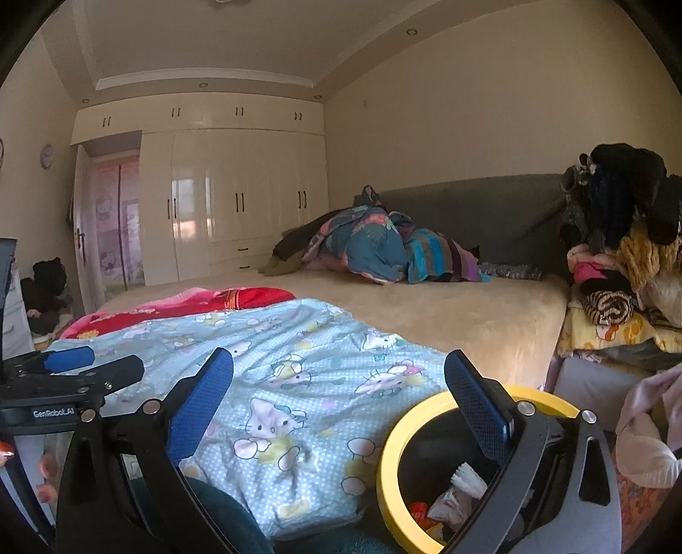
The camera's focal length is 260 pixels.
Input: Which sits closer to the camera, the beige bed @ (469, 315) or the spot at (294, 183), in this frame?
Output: the beige bed @ (469, 315)
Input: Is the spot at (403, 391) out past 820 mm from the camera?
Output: no
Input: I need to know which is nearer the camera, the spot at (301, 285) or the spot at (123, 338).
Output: the spot at (123, 338)
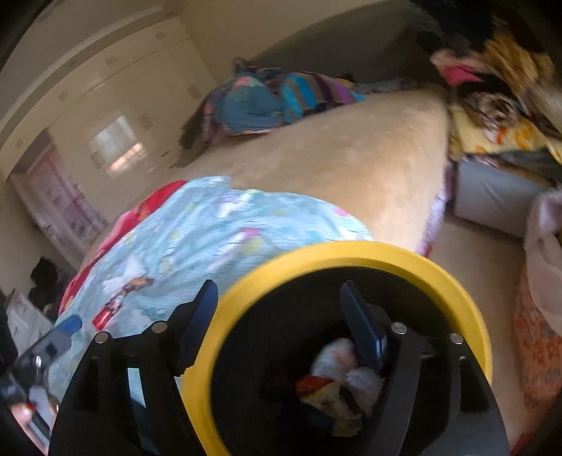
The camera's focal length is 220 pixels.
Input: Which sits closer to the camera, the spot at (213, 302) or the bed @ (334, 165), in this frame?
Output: the spot at (213, 302)
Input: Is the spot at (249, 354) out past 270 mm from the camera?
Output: no
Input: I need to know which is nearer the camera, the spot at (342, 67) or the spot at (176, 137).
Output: the spot at (342, 67)
